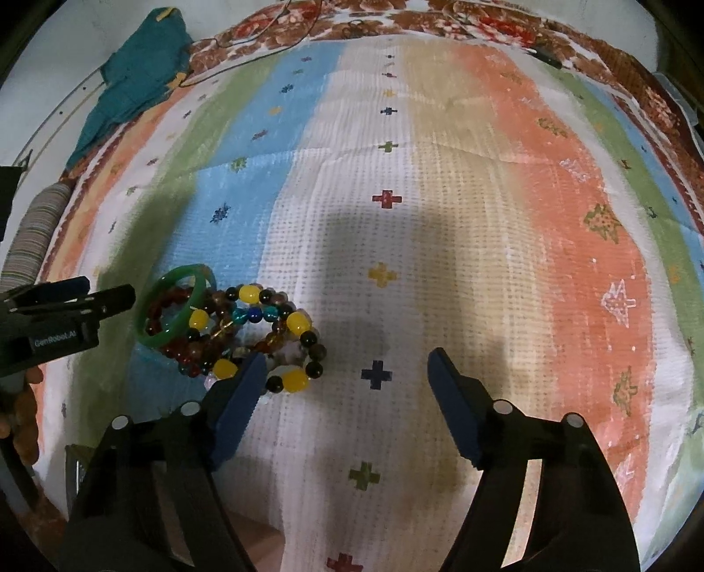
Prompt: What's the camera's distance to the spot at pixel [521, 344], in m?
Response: 0.134 metres

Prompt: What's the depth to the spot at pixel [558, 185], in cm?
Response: 16.9 centimetres

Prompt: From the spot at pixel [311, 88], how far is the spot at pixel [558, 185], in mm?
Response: 306 millimetres

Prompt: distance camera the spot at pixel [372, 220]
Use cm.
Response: 17.6 centimetres

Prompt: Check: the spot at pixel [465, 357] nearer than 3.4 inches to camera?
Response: No

